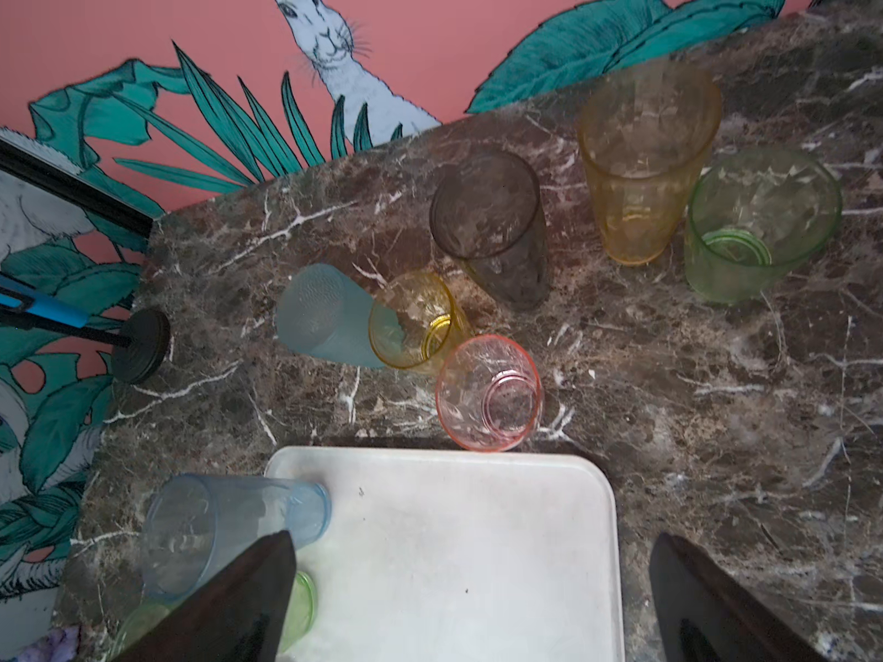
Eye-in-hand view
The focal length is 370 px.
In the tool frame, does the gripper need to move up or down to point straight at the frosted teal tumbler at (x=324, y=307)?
down
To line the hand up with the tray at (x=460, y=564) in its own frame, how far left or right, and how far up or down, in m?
left by 0.009 m, down by 0.236 m
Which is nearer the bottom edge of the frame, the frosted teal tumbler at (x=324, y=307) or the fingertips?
the fingertips
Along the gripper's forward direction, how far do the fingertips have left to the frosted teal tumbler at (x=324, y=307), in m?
about 0.244 m
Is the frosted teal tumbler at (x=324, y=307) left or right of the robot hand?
left
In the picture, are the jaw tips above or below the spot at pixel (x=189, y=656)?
above
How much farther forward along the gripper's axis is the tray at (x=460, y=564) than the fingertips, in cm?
about 15.8 cm
